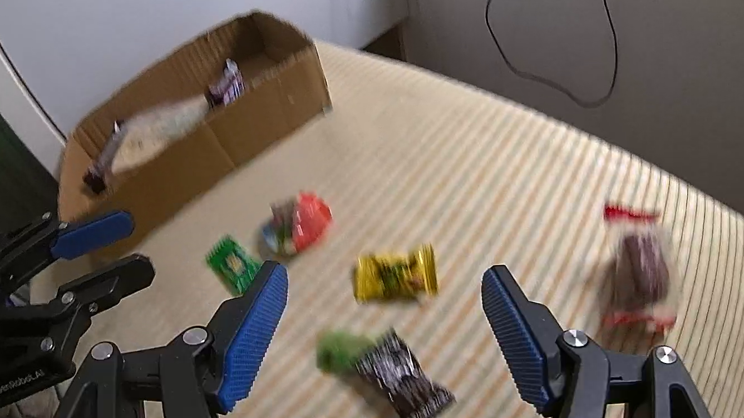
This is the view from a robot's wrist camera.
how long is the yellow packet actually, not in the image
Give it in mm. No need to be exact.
48mm

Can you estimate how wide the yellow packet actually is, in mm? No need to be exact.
27mm

